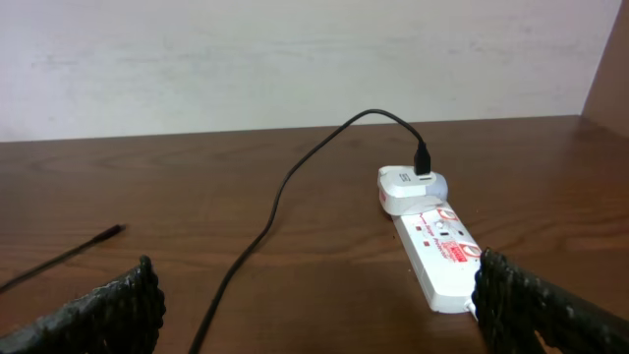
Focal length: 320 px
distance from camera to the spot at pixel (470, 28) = 21.2 inches
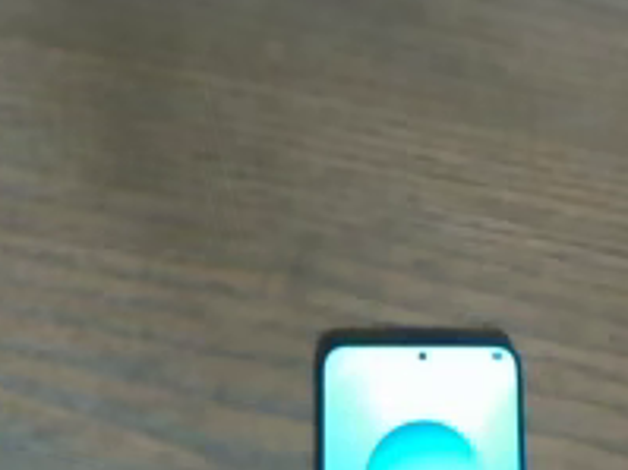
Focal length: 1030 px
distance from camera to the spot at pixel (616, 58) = 16.3 inches
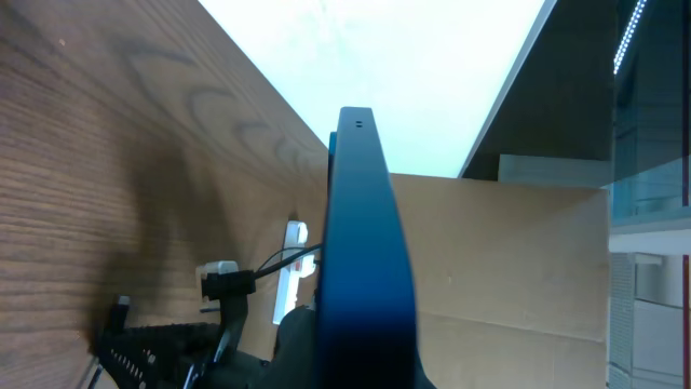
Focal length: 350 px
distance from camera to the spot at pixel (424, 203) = 41.5 inches
